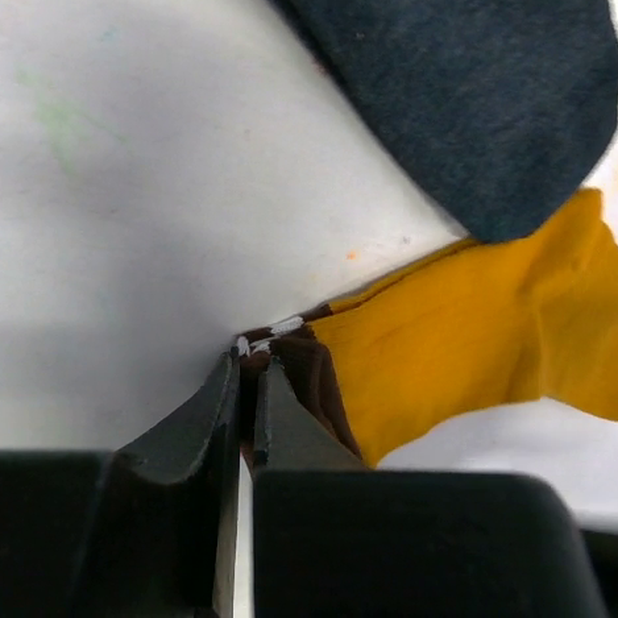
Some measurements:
**Question:** Suppose the picture is drawn on a screen starting at its top row. Which shows up first, the ribbed mustard sock at (x=488, y=341) or the navy sock at (x=475, y=91)?
**Answer:** The navy sock

**Question:** Working up from the photo's lower edge, would the ribbed mustard sock at (x=488, y=341) be met later than the navy sock at (x=475, y=91)?
**Answer:** No

**Question:** Gripper's trailing side when heading for the navy sock at (x=475, y=91), camera view: left or right?
**Answer:** Left

